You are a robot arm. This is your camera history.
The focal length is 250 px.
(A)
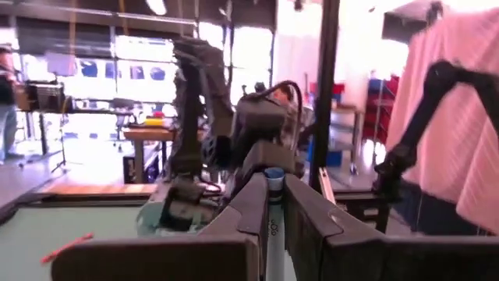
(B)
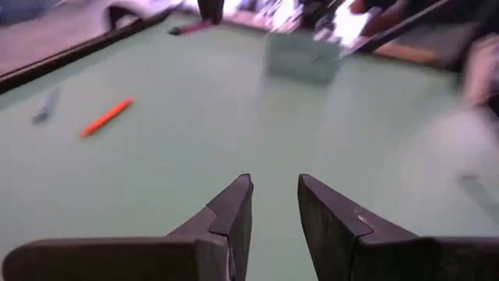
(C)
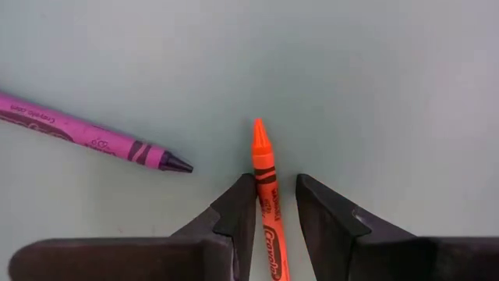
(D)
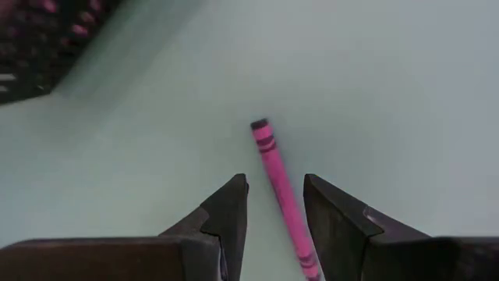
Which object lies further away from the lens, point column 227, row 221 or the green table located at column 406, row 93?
green table located at column 406, row 93
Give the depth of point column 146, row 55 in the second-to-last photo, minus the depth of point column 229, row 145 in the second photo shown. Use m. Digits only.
-0.22
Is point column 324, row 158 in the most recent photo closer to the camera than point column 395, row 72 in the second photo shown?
yes
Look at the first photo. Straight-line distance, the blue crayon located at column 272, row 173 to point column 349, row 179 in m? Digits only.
3.41
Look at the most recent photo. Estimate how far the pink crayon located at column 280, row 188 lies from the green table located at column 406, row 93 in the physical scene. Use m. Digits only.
0.06
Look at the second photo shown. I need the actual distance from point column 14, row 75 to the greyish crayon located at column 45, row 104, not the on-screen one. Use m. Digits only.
0.07
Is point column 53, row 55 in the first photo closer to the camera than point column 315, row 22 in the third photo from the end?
no
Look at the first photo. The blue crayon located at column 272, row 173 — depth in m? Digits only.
0.11
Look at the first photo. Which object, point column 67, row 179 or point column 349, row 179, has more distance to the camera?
point column 349, row 179
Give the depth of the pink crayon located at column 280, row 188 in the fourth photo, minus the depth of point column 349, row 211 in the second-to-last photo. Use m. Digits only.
0.03
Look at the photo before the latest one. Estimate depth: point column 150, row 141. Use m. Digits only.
0.10
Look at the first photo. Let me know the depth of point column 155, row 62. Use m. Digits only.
3.51
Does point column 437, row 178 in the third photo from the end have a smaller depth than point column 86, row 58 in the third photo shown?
no
